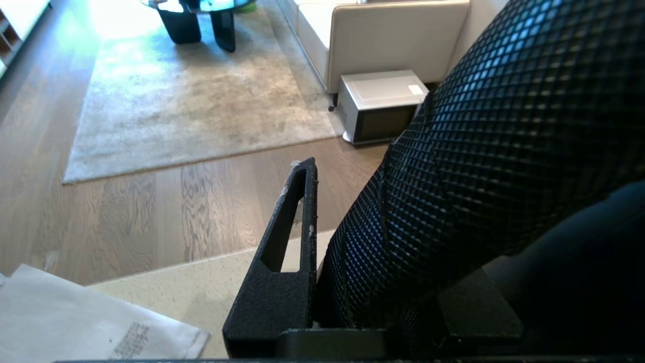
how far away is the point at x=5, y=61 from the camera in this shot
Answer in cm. 229.5 cm.
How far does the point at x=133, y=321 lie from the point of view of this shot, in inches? 18.8 in.
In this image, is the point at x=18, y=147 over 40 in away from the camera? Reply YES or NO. YES.
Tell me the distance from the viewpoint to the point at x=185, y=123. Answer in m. 2.117 m.
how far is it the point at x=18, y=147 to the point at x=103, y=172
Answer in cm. 61.4 cm.
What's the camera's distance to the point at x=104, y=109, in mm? 2184 mm.
